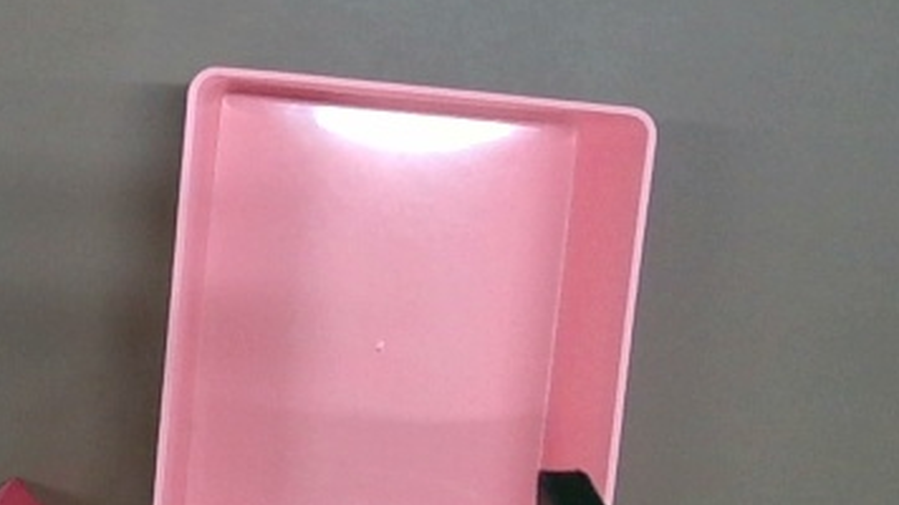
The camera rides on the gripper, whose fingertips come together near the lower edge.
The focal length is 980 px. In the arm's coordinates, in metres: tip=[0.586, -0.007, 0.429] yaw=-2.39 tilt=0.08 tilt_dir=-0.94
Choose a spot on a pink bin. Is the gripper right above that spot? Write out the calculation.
Pink bin: at (405, 263)
Going straight down, the gripper lands at: (283, 208)
Gap right in the picture ≈ 0.073 m
Gap up in the picture ≈ -0.034 m
Picture right, in the arm's axes = (cos(yaw), sin(yaw)) = (cos(-2.39), sin(-2.39)) = (-0.731, -0.683)
Picture up, in the arm's axes = (-sin(yaw), cos(yaw)) = (0.683, -0.731)
Move = gap right × picture right + gap up × picture up = 0.073 × (-0.731, -0.683) + (-0.034) × (0.683, -0.731) = (-0.077, -0.025) m
Goal = tip + move = (0.586, -0.007) + (-0.077, -0.025) = (0.509, -0.032) m
Distance to move = √((-0.077)² + (-0.025)²) = 0.081 m
Lined up (within 0.02 m)? 0.081 ≥ 0.02, so no
